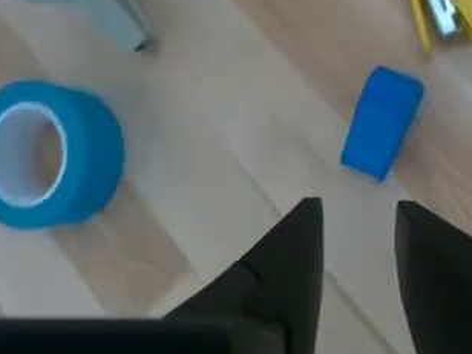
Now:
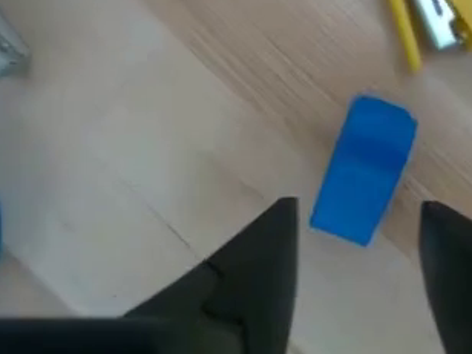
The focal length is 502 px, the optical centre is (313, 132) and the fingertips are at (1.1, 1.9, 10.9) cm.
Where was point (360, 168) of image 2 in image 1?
[377, 118]
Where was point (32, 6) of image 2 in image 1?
[165, 6]
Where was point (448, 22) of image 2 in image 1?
[450, 15]
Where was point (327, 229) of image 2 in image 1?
[352, 164]
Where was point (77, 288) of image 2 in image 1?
[173, 215]
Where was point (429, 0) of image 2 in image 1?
[438, 0]
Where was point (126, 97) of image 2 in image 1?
[221, 71]
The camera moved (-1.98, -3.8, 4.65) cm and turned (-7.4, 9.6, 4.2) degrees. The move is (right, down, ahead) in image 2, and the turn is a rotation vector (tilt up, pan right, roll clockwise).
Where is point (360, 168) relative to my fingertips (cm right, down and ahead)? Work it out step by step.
Match in image 1: (377, 118)
Lens distortion: small
Corrected for the turn = (377, 118) rotated by (7.4, -9.6, -4.2) degrees = (289, 51)
Parallax in y = 51 - 168 = -117 px
Pixels from centre = 51 - 132 = -81 px
Depth = (focal length * move down - pixels from centre * move ahead) / parallax = (502 * (-3.8) - (-81) * 4.65) / (-117) = (-1907.6 - (-376.65)) / (-117) = -1530.95 / (-117) = 13.1 cm
Right of the camera = (x - centre x) * depth / focal length = (360 - 313) * 13.1 / 502 = 1.2 cm
Down from the camera = (y - centre y) * depth / focal length = (168 - 132) * 13.1 / 502 = 0.9 cm
From the fingertips = (right, down, depth) - fingertips = (1.2, 0.9, 13.1) - (1.1, 1.9, 10.9) = (0.1, -1.0, 2.2) cm
Between the fingers? no
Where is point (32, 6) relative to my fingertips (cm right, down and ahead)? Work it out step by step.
Match in image 1: (165, 6)
Lens distortion: small
Corrected for the turn = (165, 6) rotated by (7.4, -9.6, -4.2) degrees = (46, -62)
Parallax in y = -62 - 6 = -68 px
Pixels from centre = -62 - 132 = -194 px
Depth = (focal length * move down - pixels from centre * move ahead) / parallax = (502 * (-3.8) - (-194) * 4.65) / (-68) = (-1907.6 - (-902.1)) / (-68) = -1005.5 / (-68) = 14.8 cm
Right of the camera = (x - centre x) * depth / focal length = (32 - 313) * 14.8 / 502 = -8.3 cm
Down from the camera = (y - centre y) * depth / focal length = (6 - 132) * 14.8 / 502 = -3.7 cm
From the fingertips = (right, down, depth) - fingertips = (-8.3, -3.7, 14.8) - (1.1, 1.9, 10.9) = (-9.4, -5.6, 3.9) cm
Between the fingers? no
